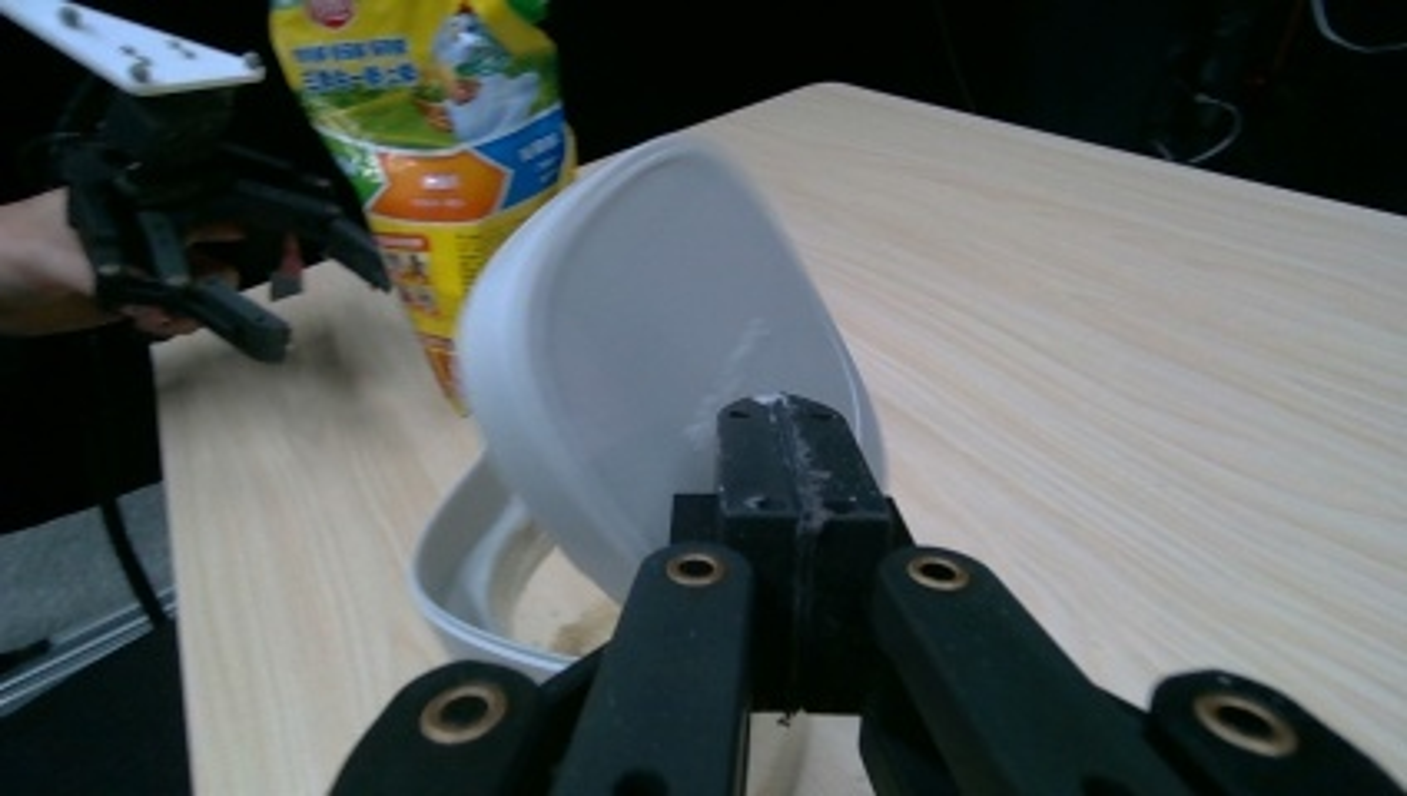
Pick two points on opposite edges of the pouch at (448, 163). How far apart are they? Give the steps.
Actual span ≈ 9.1 cm
Edges: (362, 207), (563, 106)
Apparent span = √((563 - 362)² + (207 - 106)²) = 225 px
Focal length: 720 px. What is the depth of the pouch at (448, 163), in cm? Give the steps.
Depth = focal length · actual span / apparent span = 720 · 9.1 / 225 = 29.1 cm
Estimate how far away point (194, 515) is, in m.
0.325
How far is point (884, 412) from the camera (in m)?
0.319
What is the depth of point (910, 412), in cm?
31.7
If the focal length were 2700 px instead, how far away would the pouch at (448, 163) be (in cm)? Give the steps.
Depth = focal length · actual span / apparent span = 2700 · 9.1 / 225 = 109.2 cm
